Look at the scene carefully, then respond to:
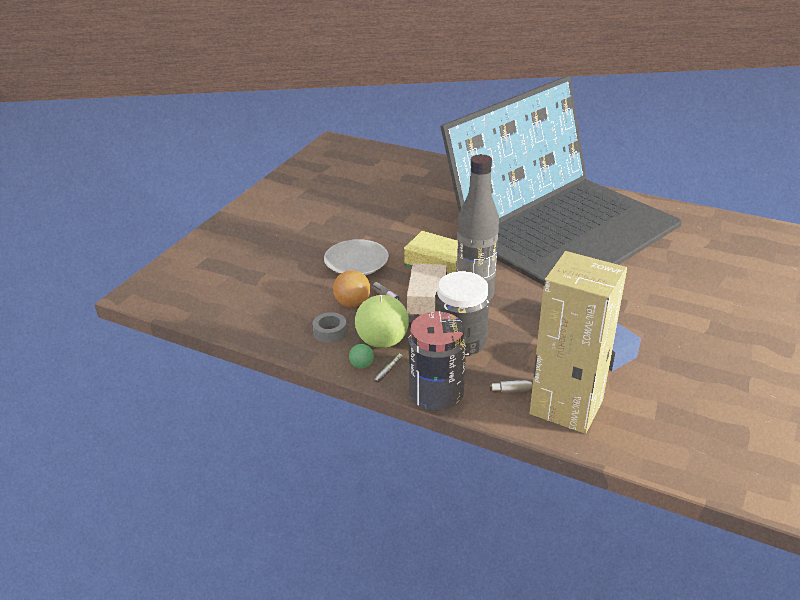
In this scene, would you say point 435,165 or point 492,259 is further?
point 435,165

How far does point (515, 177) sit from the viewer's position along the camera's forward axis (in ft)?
4.602

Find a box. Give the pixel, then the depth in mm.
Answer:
[576,339], 923 mm

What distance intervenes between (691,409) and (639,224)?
450mm

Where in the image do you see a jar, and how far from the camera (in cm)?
(466,306), 106.5 cm

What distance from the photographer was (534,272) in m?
1.268

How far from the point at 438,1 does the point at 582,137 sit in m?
1.054

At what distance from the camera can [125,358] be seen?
7.969 feet

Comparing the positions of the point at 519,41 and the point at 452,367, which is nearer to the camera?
the point at 452,367

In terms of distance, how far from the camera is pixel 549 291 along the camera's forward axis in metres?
0.906

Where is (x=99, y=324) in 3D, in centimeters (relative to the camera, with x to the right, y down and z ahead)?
(-97.7, 8.0, 257.0)

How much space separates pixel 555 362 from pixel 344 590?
3.408 ft

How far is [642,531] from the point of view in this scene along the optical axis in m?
1.880

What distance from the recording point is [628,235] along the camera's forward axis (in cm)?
135.4

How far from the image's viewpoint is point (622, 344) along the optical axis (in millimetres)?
1084

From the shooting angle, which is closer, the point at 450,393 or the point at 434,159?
the point at 450,393

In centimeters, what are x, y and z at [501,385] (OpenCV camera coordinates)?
(13.5, 11.4, 105.1)

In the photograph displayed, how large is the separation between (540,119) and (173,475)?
51.33 inches

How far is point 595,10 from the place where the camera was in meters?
4.084
